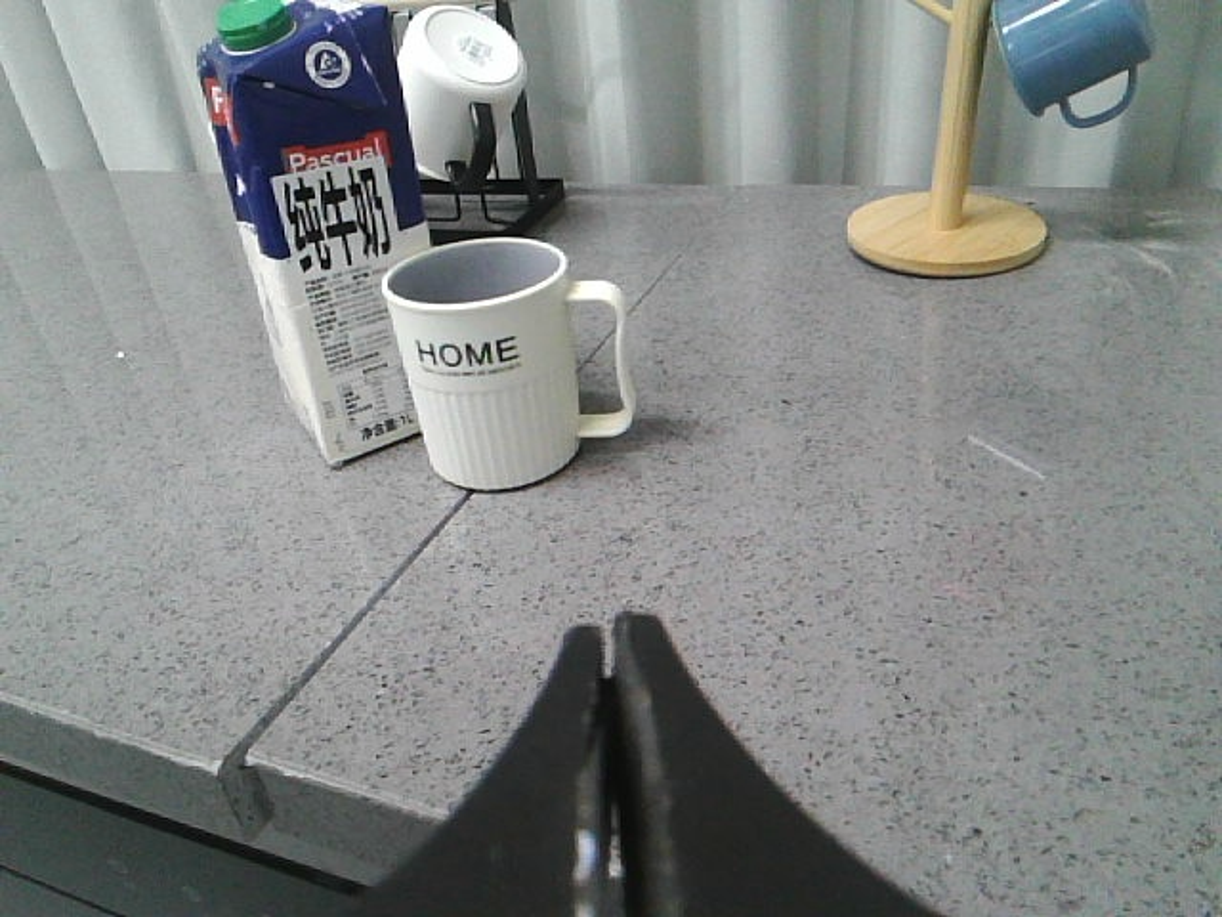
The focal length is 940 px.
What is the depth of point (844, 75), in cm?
76.7
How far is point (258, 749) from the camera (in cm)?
32.0
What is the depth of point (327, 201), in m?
0.406
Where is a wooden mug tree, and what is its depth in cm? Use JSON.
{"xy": [944, 230], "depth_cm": 62.8}
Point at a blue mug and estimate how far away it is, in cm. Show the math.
Position in the image: (1062, 46)
Edge pixels: (1007, 63), (1138, 63)
Size in pixels = 1138 - 1007 = 131 px
Physical size ≈ 7.2 cm
Depth = focal length * physical size / size in pixels = 940 * 7.2 / 131 = 51.7 cm
